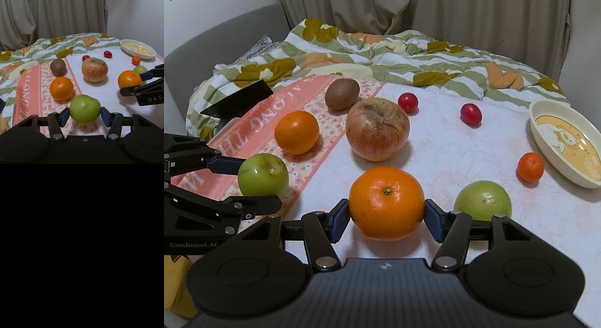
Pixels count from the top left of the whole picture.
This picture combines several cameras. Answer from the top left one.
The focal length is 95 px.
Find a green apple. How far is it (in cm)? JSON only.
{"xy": [84, 109], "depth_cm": 13.2}
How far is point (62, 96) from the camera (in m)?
0.208
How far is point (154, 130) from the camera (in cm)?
5.7
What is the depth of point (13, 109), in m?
0.166
